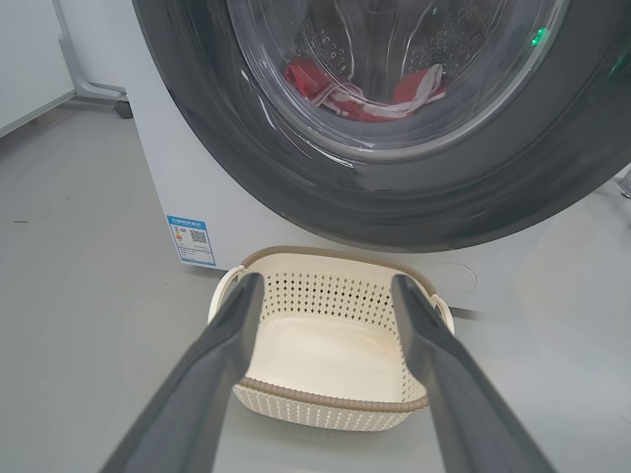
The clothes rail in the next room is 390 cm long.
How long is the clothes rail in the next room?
390 cm
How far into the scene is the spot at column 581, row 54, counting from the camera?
Around 26 centimetres
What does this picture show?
A gripper's two grey fingers reach toward an empty cream basket on a grey floor, in front of a white front-loading washing machine with red and white fabric inside.
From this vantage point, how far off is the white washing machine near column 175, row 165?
Around 46 centimetres
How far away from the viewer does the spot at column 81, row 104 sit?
Around 110 centimetres
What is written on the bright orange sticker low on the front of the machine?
The sticker is blue and white, not orange.
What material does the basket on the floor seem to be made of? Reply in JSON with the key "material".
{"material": "plastic"}
